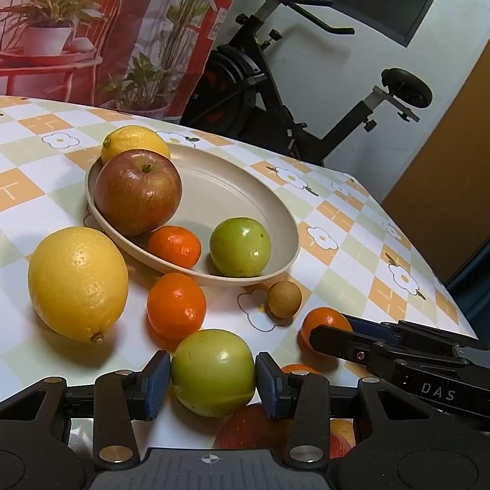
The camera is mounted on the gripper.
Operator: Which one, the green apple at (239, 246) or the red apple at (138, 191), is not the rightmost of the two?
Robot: The red apple.
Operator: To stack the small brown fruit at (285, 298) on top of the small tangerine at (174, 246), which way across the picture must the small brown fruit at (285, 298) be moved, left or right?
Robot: Left.
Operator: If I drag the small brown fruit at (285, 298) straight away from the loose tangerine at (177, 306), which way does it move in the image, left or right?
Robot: Right.
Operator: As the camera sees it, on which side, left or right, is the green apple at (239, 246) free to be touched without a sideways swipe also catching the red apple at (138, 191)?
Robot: Right.
